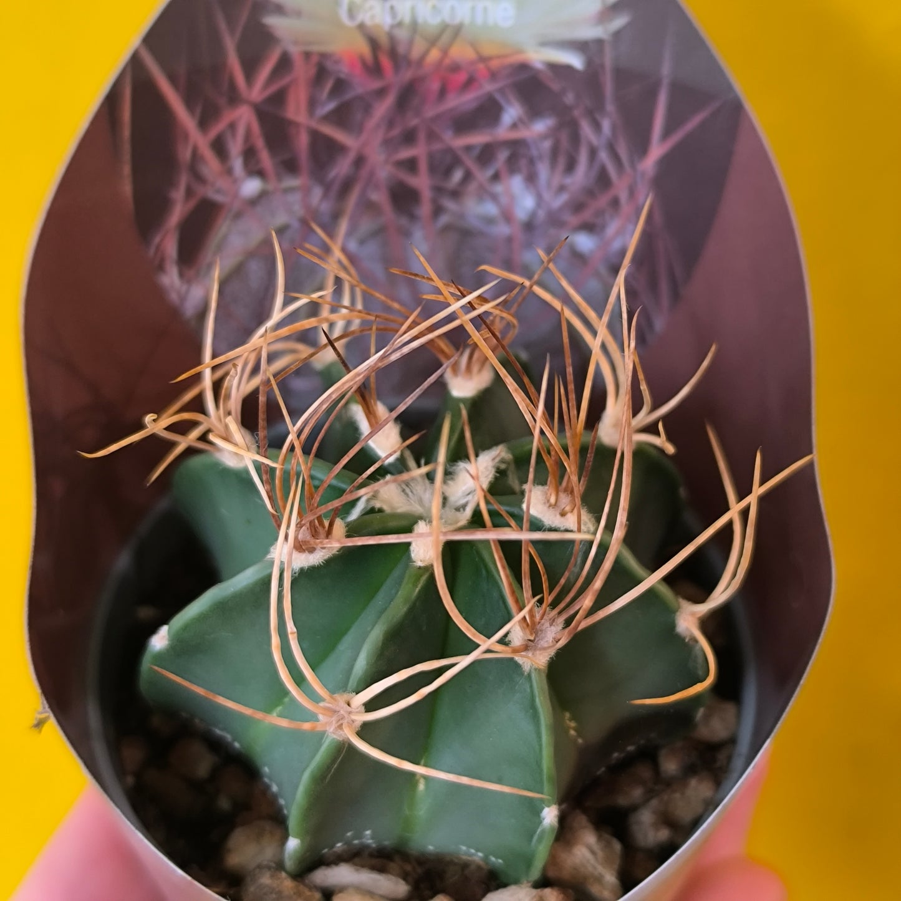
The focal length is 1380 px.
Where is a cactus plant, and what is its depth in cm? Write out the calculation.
Pixel: (433, 575)
Edges: (303, 867), (552, 256)
Size in pixels = sqrt((552 - 303)^2 + (867 - 256)^2) = 660 px
Physical size: about 5.7 cm
Distance from the camera = focal length * physical size / size in pixels = 1380 * 5.7 / 660 = 11.9 cm
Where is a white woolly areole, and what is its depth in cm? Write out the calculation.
Pixel: (451, 489)
Edges: (380, 509), (509, 461)
Size in pixels = sqrt((509 - 380)^2 + (509 - 461)^2) = 138 px
Physical size: about 1.2 cm
Distance from the camera = focal length * physical size / size in pixels = 1380 * 1.2 / 138 = 12.0 cm
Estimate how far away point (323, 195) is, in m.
0.16
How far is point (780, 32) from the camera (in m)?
0.17
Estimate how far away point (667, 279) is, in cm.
15.3
